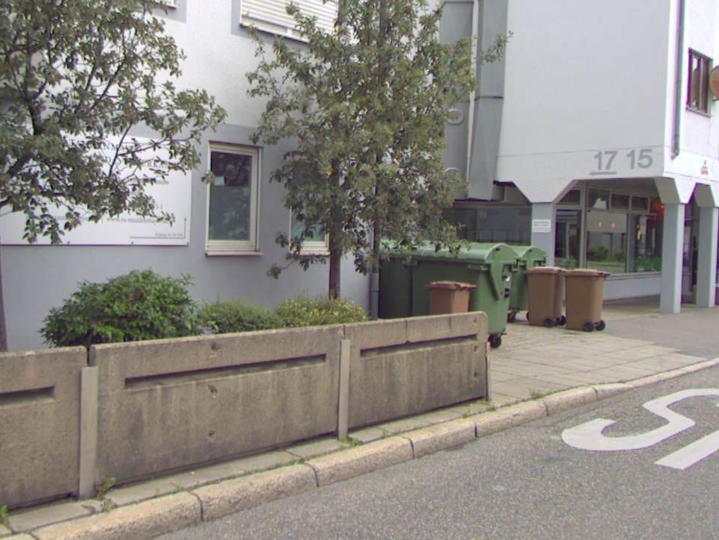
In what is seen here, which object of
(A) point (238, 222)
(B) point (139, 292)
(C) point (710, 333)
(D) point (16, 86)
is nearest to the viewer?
(D) point (16, 86)

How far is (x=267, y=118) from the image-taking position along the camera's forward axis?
26.5 ft

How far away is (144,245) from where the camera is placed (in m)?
8.34

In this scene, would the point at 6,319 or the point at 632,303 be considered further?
the point at 632,303

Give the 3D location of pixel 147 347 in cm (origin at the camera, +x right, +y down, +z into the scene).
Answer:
(-176, 63, 597)

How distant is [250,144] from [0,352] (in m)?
4.18

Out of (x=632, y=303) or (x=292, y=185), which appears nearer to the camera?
(x=292, y=185)

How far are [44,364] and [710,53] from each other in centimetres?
1738

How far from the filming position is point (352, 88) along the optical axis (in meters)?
9.01

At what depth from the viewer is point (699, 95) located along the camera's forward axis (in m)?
18.7

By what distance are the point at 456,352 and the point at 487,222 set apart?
2152cm

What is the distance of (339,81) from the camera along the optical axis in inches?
351

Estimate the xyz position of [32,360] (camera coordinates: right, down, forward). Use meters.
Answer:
(-3.37, 0.92, 7.23)

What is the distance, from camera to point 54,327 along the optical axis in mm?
5926

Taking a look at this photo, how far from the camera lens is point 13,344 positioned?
23.4 ft

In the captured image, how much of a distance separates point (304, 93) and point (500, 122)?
12.1 m

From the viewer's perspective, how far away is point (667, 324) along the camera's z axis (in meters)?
15.3

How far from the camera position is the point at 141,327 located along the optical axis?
237 inches

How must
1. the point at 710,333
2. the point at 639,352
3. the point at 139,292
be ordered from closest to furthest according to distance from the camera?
the point at 139,292, the point at 639,352, the point at 710,333

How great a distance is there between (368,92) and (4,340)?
201 inches

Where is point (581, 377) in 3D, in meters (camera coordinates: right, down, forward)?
(2.33, 1.10, 8.64)

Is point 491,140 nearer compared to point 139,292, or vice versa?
point 139,292

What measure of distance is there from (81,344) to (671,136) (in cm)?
1481
